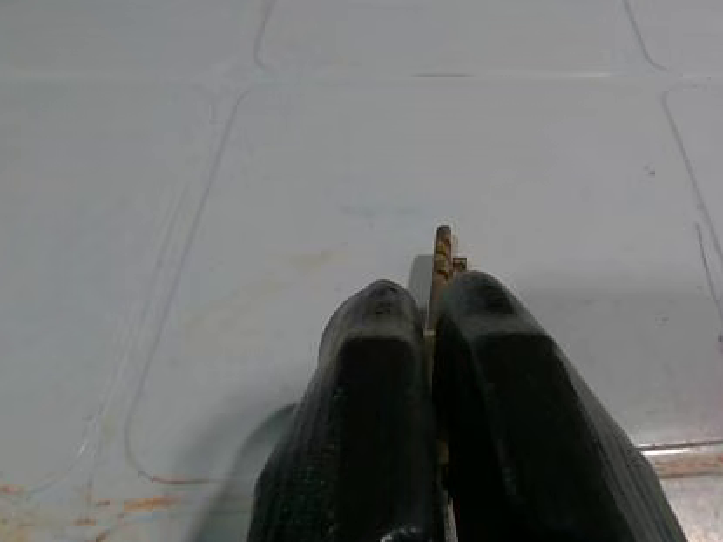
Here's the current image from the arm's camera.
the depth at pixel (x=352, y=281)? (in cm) 12.8
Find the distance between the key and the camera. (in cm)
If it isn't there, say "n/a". 12.7
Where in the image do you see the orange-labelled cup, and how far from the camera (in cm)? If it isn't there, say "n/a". n/a
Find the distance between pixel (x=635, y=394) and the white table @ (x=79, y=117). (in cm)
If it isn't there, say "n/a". 12.9
